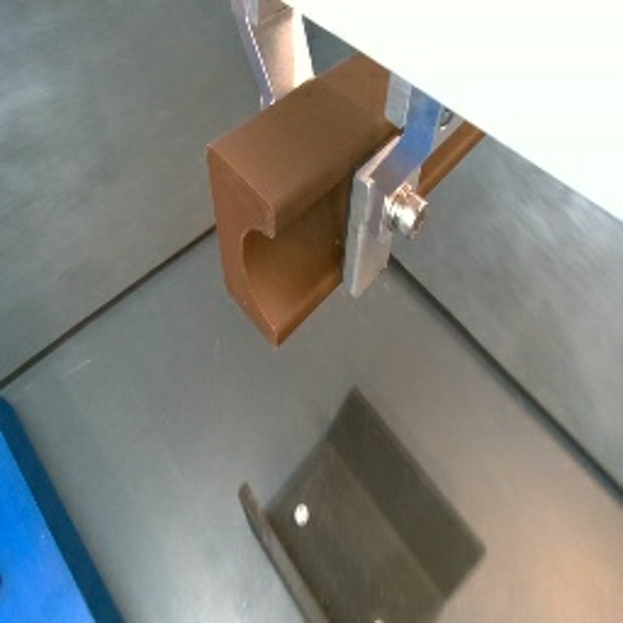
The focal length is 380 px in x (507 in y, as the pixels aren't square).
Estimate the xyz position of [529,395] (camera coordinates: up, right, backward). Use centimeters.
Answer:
(-5.2, 19.2, -32.2)

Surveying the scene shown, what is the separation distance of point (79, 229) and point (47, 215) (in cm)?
2.5

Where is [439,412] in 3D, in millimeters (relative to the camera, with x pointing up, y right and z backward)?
(-63, 115, -323)

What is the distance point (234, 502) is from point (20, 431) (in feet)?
0.58

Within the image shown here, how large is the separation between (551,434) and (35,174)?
0.47 metres

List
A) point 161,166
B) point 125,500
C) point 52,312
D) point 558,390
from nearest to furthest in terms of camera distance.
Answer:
point 125,500
point 558,390
point 52,312
point 161,166

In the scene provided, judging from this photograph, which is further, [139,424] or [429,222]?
[429,222]

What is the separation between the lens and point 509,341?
328mm

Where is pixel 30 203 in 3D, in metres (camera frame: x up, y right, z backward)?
(0.071, -0.233, -0.321)

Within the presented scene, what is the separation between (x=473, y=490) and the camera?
29.5 cm

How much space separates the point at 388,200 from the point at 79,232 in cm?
32.5

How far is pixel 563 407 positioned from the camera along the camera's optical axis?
0.31 meters

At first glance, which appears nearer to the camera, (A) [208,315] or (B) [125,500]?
(B) [125,500]

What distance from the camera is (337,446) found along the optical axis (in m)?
0.30

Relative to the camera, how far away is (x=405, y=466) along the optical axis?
273 mm

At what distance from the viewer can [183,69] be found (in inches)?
14.66

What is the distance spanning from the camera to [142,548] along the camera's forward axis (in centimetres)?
27.4

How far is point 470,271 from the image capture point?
345mm

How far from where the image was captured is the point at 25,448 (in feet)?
0.94

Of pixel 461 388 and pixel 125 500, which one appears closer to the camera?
pixel 125 500

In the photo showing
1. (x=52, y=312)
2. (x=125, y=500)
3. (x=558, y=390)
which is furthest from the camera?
(x=52, y=312)

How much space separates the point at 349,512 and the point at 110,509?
0.589 feet

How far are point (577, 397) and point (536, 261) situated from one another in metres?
0.09
